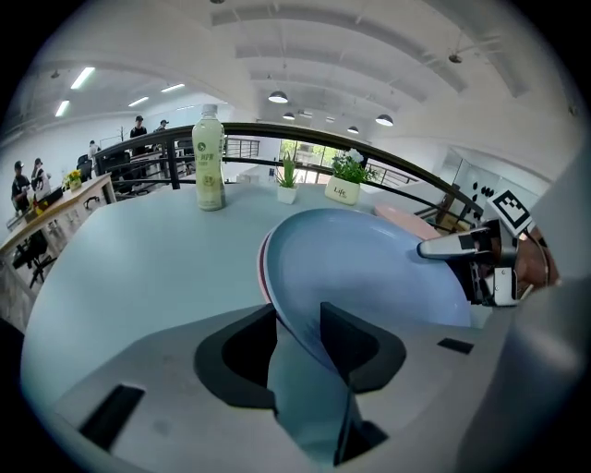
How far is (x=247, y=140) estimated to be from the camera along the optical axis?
16.353 feet

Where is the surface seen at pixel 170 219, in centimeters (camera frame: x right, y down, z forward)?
(-27.1, -3.6, 23.5)

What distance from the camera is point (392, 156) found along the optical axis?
0.74 metres

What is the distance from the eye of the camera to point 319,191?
531 millimetres

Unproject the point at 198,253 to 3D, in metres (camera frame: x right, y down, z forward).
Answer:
(-0.150, 0.026, 0.184)

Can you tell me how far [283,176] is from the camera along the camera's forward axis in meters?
0.34

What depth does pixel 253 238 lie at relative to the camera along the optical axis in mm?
236

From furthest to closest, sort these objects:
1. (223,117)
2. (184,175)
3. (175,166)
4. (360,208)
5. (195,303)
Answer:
(223,117)
(184,175)
(175,166)
(360,208)
(195,303)

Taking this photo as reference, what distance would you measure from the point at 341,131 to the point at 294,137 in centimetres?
642.6

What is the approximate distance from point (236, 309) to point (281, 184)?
0.31 meters

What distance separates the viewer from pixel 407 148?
11.303 feet

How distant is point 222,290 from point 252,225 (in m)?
0.15

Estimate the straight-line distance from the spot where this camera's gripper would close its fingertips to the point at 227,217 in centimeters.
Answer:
24.5

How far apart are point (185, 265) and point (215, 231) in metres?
0.09

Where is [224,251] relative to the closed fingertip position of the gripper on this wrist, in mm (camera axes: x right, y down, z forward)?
(-120, -30, 89)

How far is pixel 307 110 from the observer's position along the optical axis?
459.1cm

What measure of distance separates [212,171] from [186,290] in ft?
0.75

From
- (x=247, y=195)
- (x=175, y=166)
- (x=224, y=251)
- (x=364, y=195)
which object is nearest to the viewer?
(x=224, y=251)

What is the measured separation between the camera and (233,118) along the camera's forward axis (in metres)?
3.85

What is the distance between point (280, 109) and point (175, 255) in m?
6.99

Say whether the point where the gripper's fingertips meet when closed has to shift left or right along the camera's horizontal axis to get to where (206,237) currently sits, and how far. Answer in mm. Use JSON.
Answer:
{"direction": "left", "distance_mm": 165}

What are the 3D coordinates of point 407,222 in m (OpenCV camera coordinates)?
(0.401, -0.052, 0.437)

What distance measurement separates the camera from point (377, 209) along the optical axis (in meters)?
0.41

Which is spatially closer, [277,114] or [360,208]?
[360,208]

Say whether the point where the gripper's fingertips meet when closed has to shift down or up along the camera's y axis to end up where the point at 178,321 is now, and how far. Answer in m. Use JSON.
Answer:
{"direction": "down", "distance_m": 0.035}

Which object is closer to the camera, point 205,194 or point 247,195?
point 205,194

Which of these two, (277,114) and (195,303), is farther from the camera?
(277,114)
